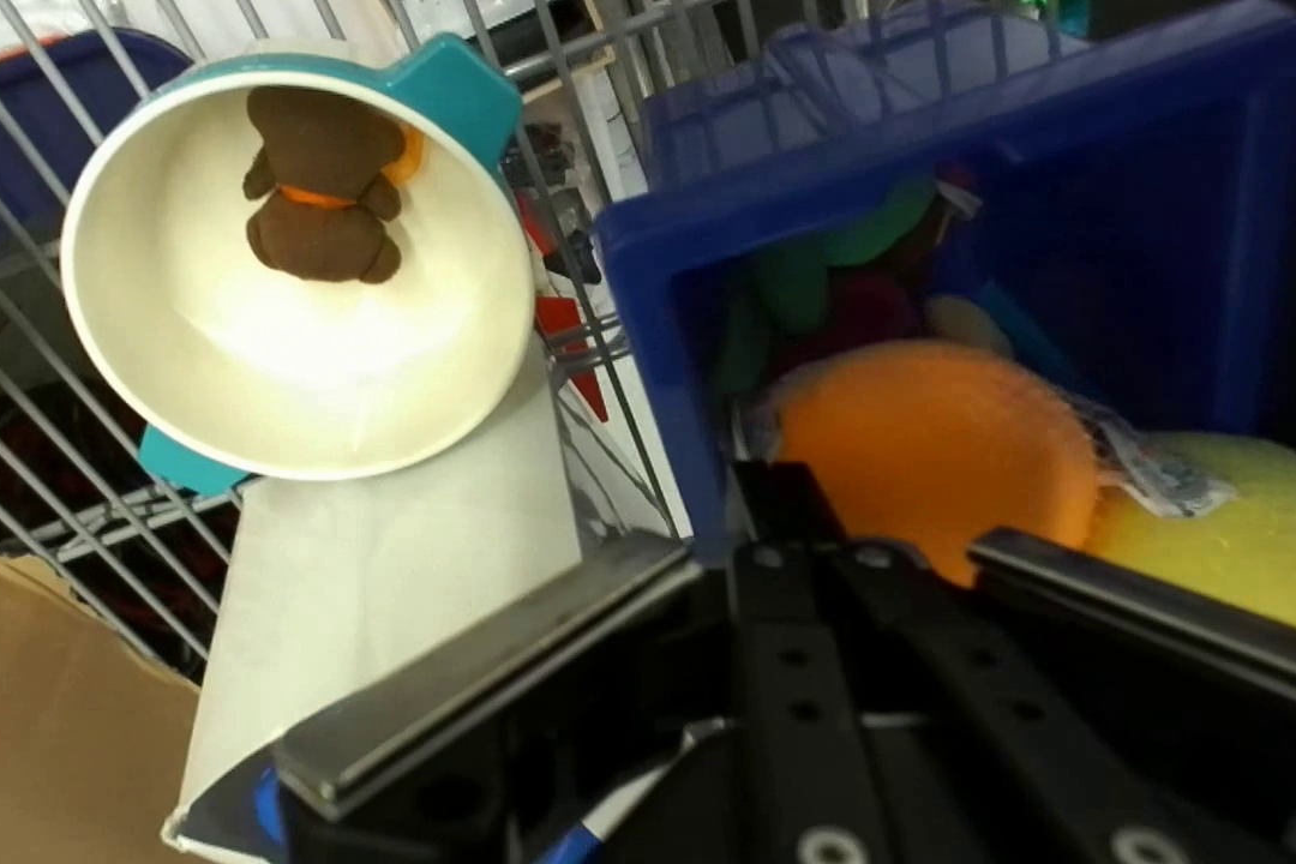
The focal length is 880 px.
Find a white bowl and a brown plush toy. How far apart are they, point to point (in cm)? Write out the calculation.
White bowl: pixel (313, 379), depth ≈ 28.3 cm
Brown plush toy: pixel (334, 142), depth ≈ 24.8 cm
Difference across the image ≈ 6.7 cm
Depth difference = 28.3 − 24.8 = 3.5 cm
Straight-line distance = √(difference across the image² + depth difference²) = √(6.7² + 3.5²) = 7.6 cm
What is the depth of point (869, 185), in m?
0.167
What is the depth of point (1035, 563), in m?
0.120
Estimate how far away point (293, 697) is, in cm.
23.5
